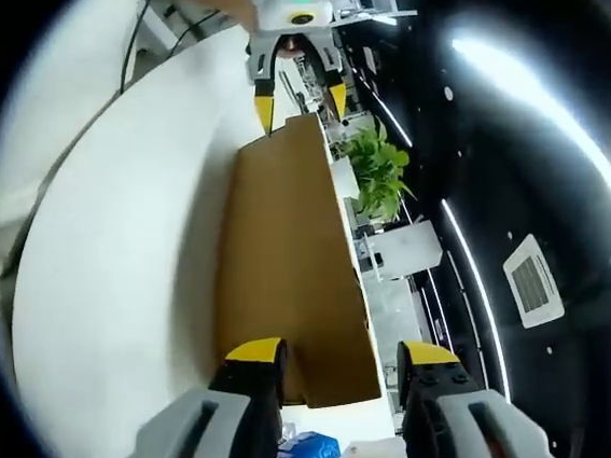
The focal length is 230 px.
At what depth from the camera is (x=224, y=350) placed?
142 millimetres

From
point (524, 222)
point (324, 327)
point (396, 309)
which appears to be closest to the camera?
point (324, 327)

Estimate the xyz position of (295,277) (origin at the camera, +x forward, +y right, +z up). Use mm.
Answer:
(146, -7, -32)

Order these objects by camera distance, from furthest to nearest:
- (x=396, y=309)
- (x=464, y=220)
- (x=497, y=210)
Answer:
(x=464, y=220), (x=497, y=210), (x=396, y=309)

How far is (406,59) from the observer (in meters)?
3.023

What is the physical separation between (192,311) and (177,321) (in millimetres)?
17

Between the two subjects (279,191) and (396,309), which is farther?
(396,309)

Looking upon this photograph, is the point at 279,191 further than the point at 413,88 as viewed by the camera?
No

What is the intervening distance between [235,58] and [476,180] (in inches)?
132.56

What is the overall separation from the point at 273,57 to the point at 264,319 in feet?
0.872

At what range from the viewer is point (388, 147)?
74.1 centimetres

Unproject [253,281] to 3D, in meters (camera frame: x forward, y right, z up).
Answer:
(0.160, -0.038, -0.038)

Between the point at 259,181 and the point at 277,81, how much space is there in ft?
1.998

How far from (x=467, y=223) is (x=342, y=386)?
4.095m

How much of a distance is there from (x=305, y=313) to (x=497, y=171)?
303.4 cm

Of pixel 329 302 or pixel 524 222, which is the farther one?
pixel 524 222

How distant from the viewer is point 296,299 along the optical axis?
0.138m

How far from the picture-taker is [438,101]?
108.74 inches

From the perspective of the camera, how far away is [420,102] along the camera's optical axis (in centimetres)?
334.3

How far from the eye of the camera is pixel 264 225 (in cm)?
18.5

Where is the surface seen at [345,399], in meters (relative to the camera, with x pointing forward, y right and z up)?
(0.093, 0.018, -0.089)

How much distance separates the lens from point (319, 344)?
0.116 metres

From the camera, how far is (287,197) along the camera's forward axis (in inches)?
7.51
